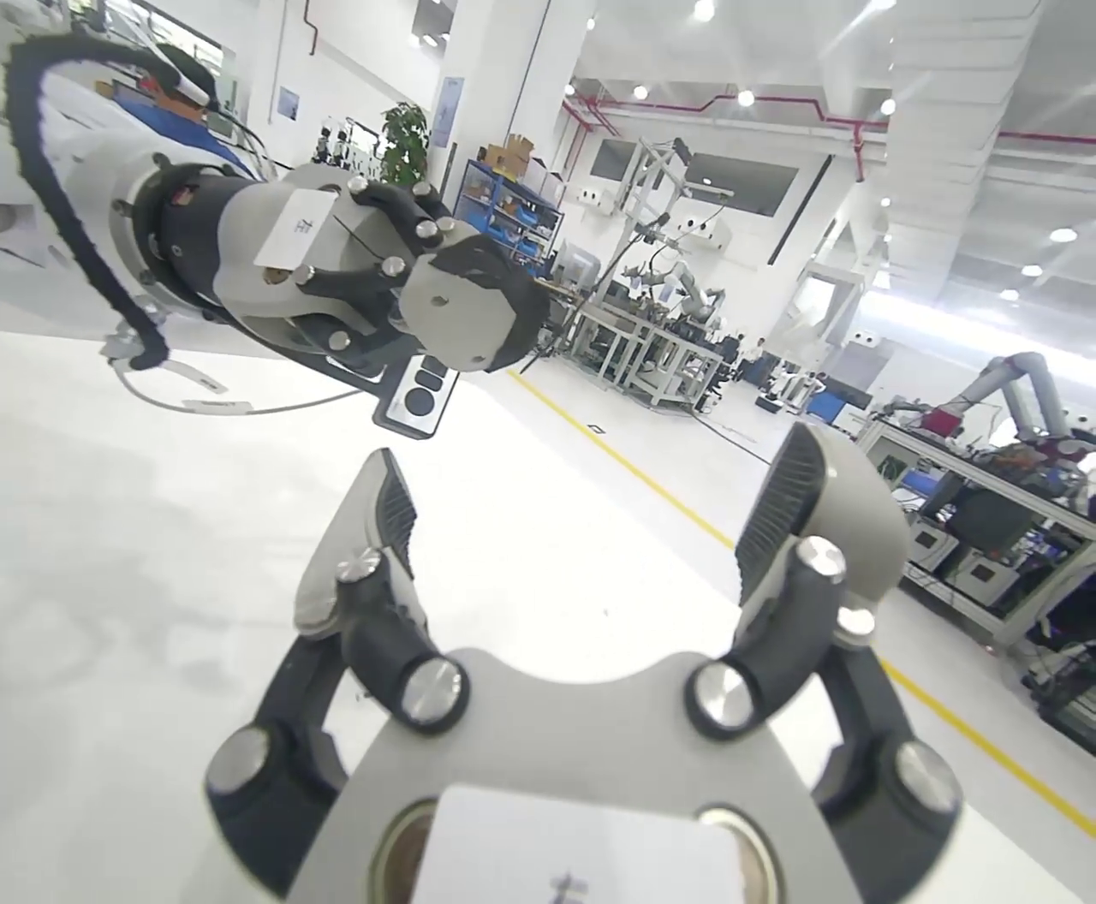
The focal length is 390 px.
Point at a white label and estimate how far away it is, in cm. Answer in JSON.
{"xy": [584, 847], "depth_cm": 4.4}
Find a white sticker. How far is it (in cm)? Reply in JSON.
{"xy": [296, 225], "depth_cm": 14.9}
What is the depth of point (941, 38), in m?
3.446
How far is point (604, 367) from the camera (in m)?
4.115
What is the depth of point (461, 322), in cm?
14.5
